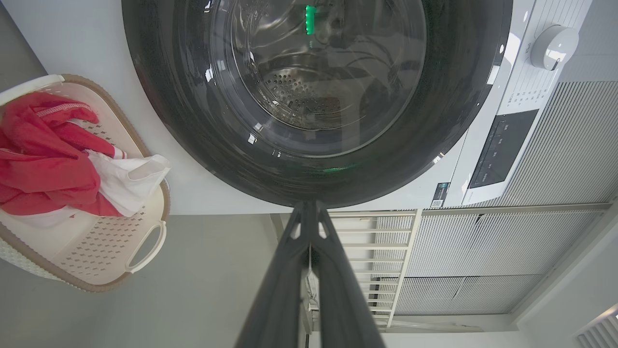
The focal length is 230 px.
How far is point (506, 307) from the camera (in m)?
2.545
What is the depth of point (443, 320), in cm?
265.2
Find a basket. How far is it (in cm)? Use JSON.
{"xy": [73, 252], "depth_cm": 40.6}
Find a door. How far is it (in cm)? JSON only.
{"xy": [183, 120], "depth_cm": 36.9}
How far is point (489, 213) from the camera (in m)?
1.728
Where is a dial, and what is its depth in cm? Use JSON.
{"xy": [554, 46], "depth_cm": 30.6}
